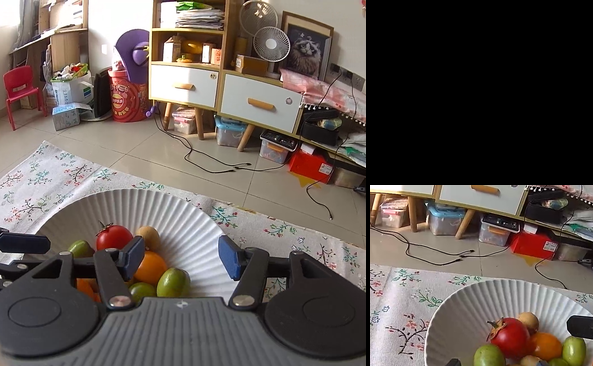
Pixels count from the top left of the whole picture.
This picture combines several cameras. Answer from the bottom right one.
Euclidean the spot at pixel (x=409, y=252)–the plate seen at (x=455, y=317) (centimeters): 79.9
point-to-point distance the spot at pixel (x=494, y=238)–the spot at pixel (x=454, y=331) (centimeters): 98.1
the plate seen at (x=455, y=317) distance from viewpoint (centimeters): 21.2
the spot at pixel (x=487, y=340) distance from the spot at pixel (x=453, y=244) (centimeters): 90.2
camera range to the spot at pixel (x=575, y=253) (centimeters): 122.7
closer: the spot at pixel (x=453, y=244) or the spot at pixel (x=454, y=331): spot at pixel (x=454, y=331)
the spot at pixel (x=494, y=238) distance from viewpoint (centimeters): 115.2
